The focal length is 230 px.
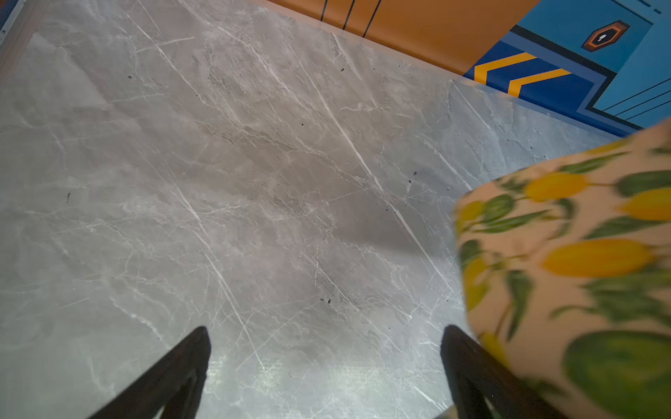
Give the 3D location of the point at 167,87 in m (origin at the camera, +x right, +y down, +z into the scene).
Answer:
(-0.176, -0.122, 0.258)

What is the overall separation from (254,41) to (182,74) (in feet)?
0.324

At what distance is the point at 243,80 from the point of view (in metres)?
0.285

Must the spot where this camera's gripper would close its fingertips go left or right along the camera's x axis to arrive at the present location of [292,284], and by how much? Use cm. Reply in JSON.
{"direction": "left", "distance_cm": 3.6}

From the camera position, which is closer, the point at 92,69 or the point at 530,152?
the point at 92,69

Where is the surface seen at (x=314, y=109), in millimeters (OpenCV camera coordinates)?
(-17, -117, 305)

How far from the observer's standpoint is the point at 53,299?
0.193 metres

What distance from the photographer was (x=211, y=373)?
211 mm

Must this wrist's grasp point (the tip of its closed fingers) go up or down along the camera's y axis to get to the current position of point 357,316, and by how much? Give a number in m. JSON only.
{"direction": "down", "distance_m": 0.064}

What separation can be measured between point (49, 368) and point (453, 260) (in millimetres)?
409

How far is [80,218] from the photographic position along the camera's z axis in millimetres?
210

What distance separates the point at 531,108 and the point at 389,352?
49.0 cm

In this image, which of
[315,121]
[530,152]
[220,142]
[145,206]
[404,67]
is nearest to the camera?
[145,206]

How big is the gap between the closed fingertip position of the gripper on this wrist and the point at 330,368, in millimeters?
179

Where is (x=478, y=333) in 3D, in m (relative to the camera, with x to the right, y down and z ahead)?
(0.054, 0.043, 0.083)

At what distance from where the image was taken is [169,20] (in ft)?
0.906

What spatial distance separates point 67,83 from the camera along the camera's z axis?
0.232 m

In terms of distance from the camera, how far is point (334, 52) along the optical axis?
0.337m

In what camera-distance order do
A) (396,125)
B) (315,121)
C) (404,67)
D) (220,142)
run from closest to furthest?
(220,142) → (315,121) → (396,125) → (404,67)

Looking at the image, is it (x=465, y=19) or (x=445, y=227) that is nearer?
(x=445, y=227)

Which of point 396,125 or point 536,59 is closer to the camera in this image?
point 396,125

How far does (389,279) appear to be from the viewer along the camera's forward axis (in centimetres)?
28.1

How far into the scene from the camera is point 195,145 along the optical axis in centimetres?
25.2

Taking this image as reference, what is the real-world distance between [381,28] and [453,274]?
1.197 ft

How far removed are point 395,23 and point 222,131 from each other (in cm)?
31.0

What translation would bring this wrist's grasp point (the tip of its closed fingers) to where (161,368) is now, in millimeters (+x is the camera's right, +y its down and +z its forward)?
(-48, -6, -25)

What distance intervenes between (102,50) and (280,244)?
0.269 m
